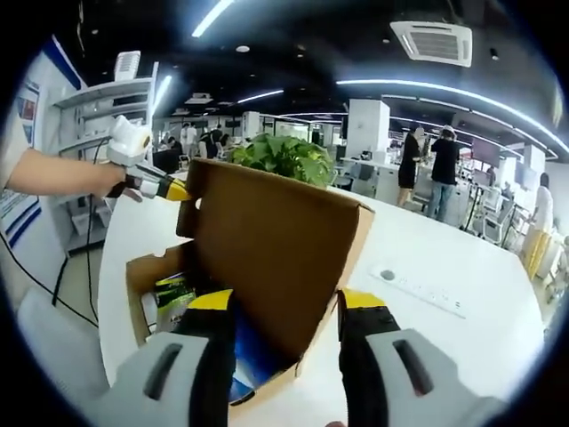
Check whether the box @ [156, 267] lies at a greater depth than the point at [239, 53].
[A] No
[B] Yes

[A]

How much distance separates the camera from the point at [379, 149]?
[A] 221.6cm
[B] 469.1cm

[B]

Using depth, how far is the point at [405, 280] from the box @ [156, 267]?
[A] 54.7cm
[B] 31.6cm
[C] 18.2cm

[A]

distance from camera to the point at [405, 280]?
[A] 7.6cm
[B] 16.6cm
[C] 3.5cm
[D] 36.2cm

[D]

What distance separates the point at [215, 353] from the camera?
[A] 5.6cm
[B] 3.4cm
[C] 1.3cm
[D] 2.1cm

[A]

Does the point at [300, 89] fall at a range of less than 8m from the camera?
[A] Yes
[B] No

[A]

